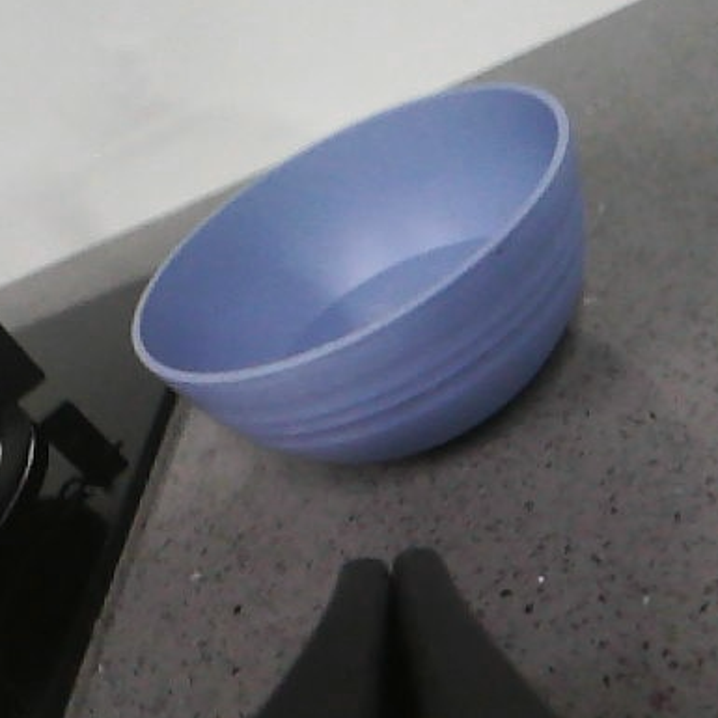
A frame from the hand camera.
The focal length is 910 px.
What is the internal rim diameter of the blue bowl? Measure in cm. approx. 14.2 centimeters
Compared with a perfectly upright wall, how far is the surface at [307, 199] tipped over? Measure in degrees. approx. 12°
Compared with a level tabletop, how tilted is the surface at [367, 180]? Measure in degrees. approx. 78°
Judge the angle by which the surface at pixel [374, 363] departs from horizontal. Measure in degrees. approx. 79°
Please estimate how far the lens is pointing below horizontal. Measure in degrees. approx. 31°
